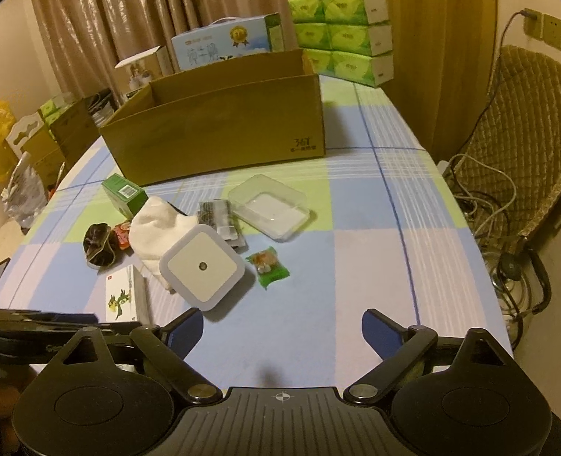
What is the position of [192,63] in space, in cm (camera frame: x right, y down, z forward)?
(-23.9, -45.5, 63.3)

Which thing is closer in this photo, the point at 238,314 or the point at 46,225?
the point at 238,314

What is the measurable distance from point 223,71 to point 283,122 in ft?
0.791

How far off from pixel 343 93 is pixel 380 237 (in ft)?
1.431

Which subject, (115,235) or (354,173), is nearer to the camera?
(115,235)

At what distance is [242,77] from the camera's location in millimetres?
494

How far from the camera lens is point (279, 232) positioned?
30.7 centimetres

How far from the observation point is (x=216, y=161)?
1.320 ft

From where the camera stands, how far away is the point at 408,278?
24.3 centimetres

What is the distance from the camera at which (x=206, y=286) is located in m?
0.235

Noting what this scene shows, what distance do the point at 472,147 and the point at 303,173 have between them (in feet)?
2.199

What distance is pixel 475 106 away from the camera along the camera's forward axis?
72.4cm

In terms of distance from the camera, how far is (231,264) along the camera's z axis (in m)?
0.251

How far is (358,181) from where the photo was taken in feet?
1.167

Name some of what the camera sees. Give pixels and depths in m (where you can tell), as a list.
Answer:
- small green candy wrapper [268,267]: 0.262 m
- wicker chair [522,120]
- night light [202,266]: 0.240 m
- dark sachet [219,220]: 0.303 m
- blue carton [228,41]: 0.571 m
- cardboard box [224,120]: 0.351 m

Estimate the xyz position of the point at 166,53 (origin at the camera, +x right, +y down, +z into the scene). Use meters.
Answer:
(-0.335, -0.524, 0.650)

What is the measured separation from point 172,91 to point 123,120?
21.1cm

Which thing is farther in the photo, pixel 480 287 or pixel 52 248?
pixel 52 248
